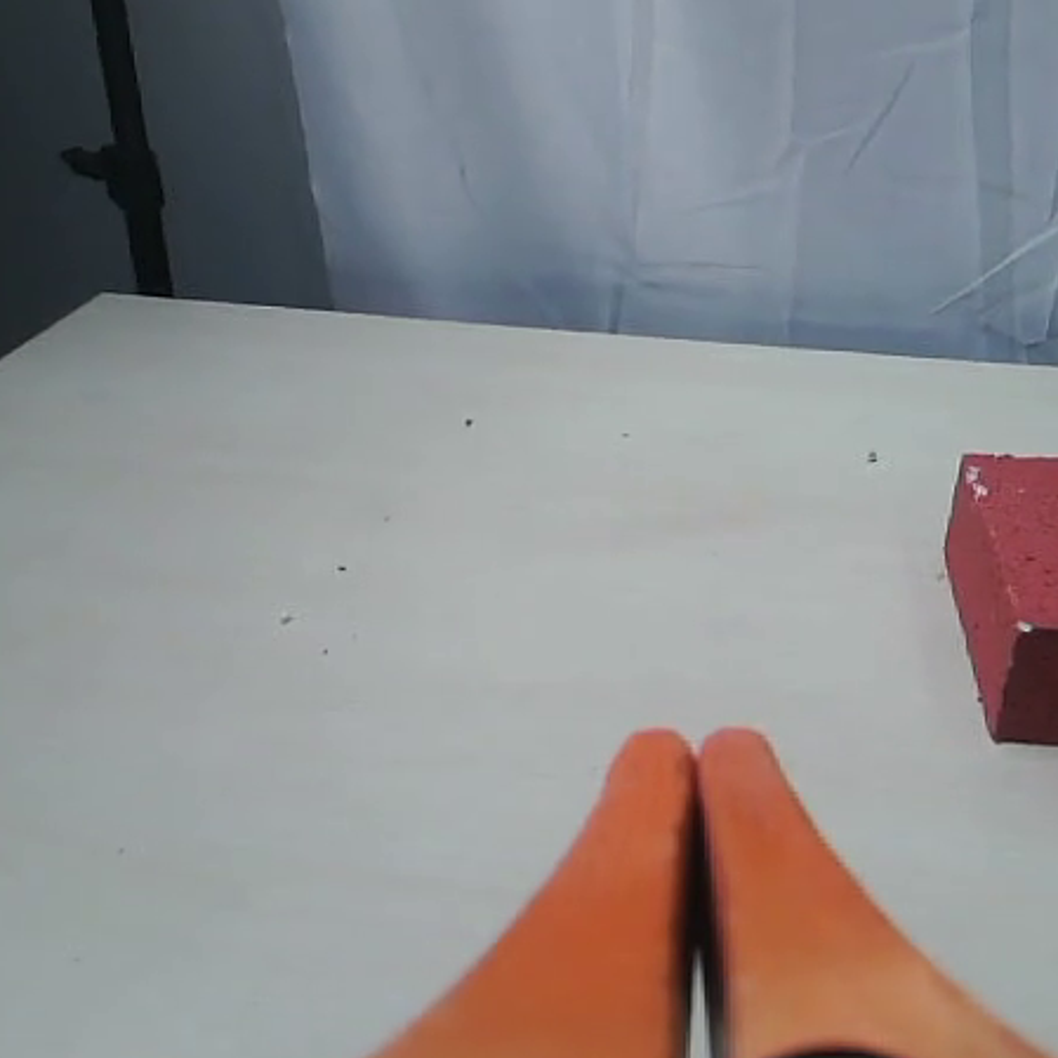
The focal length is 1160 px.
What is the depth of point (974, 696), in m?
0.42
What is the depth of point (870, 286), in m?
0.71
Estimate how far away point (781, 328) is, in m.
0.73
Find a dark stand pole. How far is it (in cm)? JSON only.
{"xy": [128, 170], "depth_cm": 71.2}
